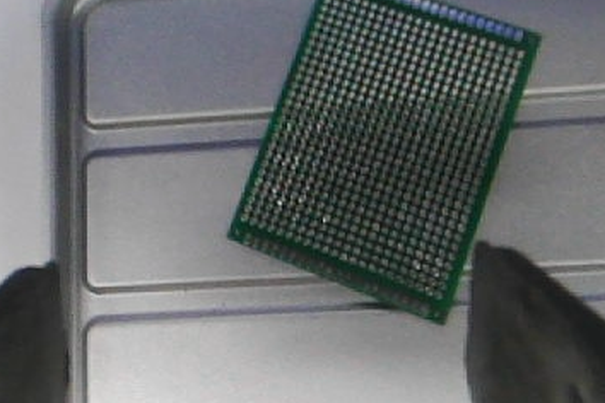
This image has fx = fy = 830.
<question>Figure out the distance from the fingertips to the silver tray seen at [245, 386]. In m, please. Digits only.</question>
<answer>0.104</answer>
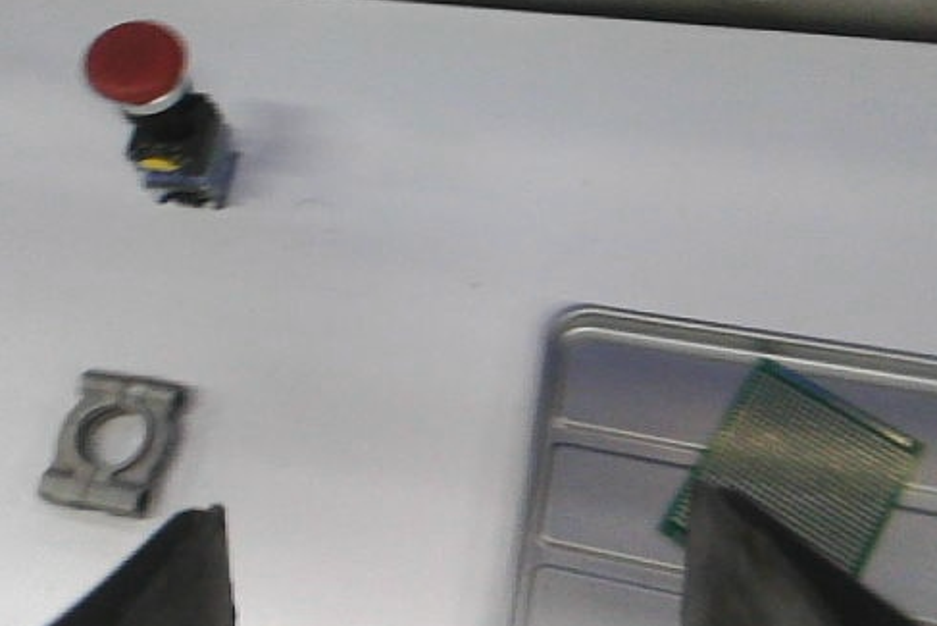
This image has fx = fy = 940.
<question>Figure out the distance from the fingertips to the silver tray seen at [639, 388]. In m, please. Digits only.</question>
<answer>0.239</answer>
